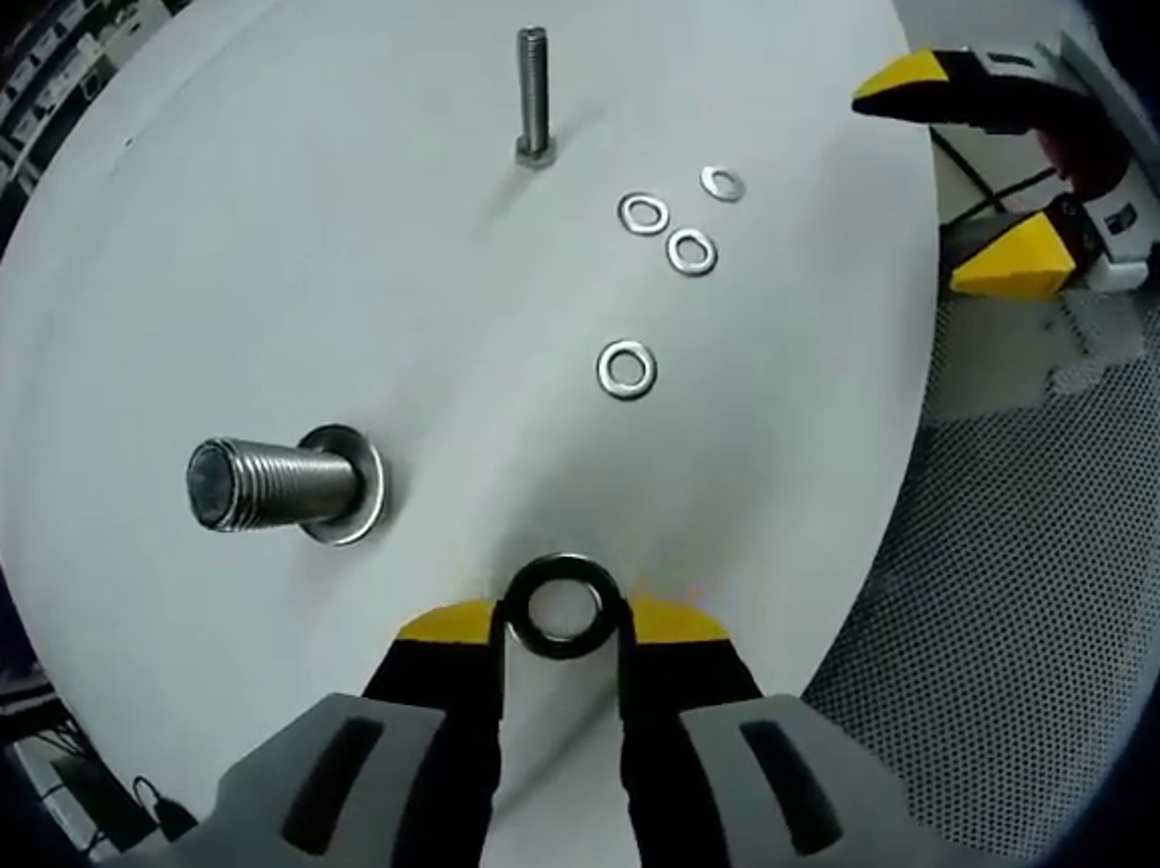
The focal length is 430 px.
How much is the width of the washer at pixel (620, 388) (cm)? Answer in JSON.
=> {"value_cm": 1.9}
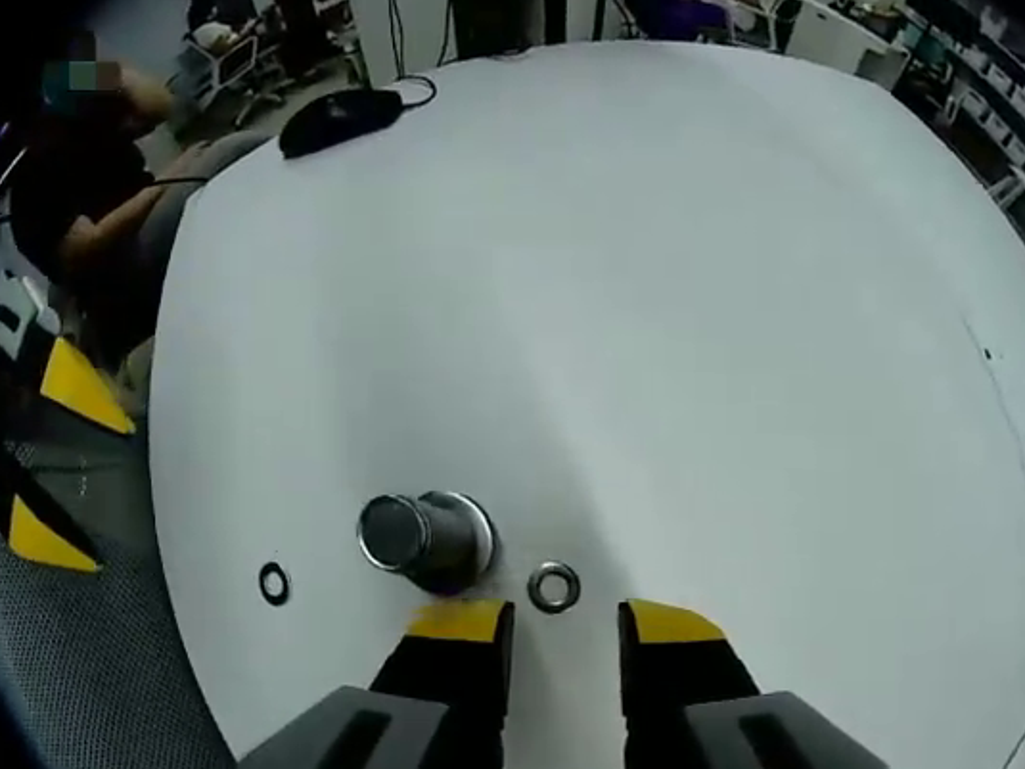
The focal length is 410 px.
How much is the width of the small washer at pixel (550, 568) (cm)? Answer in JSON.
=> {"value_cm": 2.0}
